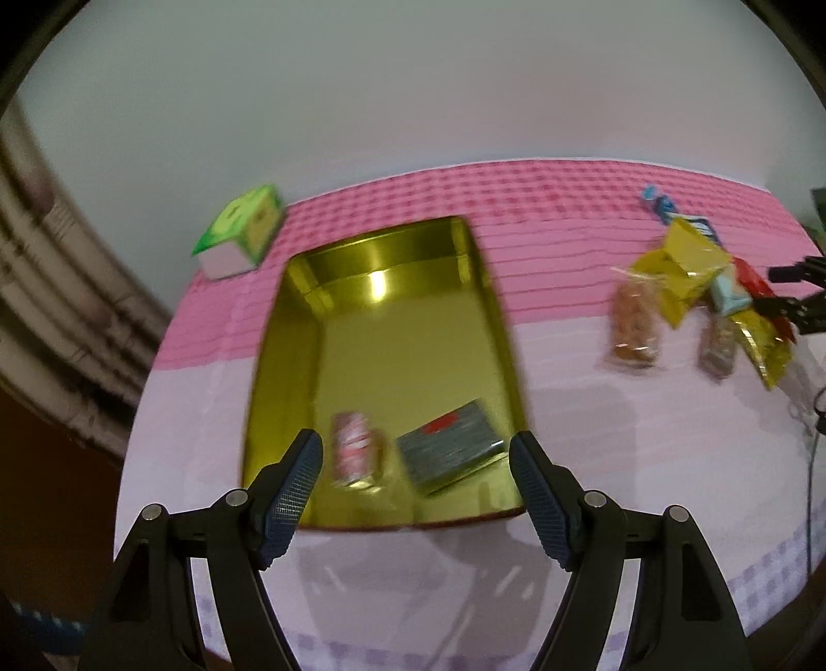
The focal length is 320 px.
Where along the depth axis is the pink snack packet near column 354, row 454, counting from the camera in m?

0.183 m

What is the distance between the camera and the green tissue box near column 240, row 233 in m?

0.339 m

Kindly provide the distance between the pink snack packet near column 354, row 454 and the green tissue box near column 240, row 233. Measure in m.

0.318 m

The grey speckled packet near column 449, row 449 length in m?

0.058 m

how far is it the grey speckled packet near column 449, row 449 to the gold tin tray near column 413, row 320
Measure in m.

0.125 m

